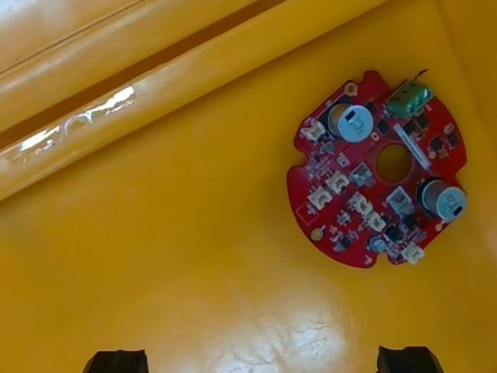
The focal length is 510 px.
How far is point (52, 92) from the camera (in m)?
0.16
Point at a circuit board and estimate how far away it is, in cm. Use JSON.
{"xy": [340, 196], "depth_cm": 23.7}
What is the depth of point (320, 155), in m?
0.23
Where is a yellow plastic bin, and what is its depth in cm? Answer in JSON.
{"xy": [262, 372], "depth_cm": 26.6}
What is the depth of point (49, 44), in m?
0.22
